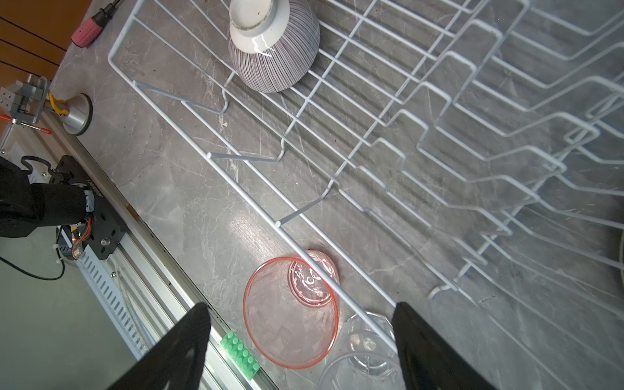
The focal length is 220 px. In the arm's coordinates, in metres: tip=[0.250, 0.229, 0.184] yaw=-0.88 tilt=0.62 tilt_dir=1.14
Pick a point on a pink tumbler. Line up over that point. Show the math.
Pink tumbler: pixel (290, 314)
Where the gripper would land: (344, 247)
Gap right in the image ≈ -0.069 m
Gap up in the image ≈ -0.080 m
Image right, in the arm's axes = (cos(yaw), sin(yaw)) = (cos(-0.88), sin(-0.88)) = (0.637, -0.771)
Image up, in the arm's axes = (-sin(yaw), cos(yaw)) = (0.771, 0.637)
Move = gap right × image right + gap up × image up = -0.069 × (0.637, -0.771) + (-0.080) × (0.771, 0.637) = (-0.106, 0.002) m
Target = tip + move = (0.250, 0.229) + (-0.106, 0.002) = (0.144, 0.231) m
Length of the move = √((-0.106)² + 0.002²) = 0.106 m
Lined up to begin with (within 0.02 m)? 0.106 ≥ 0.02, so no
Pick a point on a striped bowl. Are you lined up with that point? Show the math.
Striped bowl: pixel (273, 47)
Where the gripper would land: (344, 247)
Gap right in the image ≈ -0.062 m
Gap up in the image ≈ 0.195 m
Image right, in the arm's axes = (cos(yaw), sin(yaw)) = (cos(-0.88), sin(-0.88)) = (0.637, -0.771)
Image up, in the arm's axes = (-sin(yaw), cos(yaw)) = (0.771, 0.637)
Move = gap right × image right + gap up × image up = -0.062 × (0.637, -0.771) + 0.195 × (0.771, 0.637) = (0.111, 0.172) m
Target = tip + move = (0.250, 0.229) + (0.111, 0.172) = (0.361, 0.401) m
Length of the move = √(0.111² + 0.172²) = 0.205 m
Lined up (within 0.02 m)? 0.205 ≥ 0.02, so no
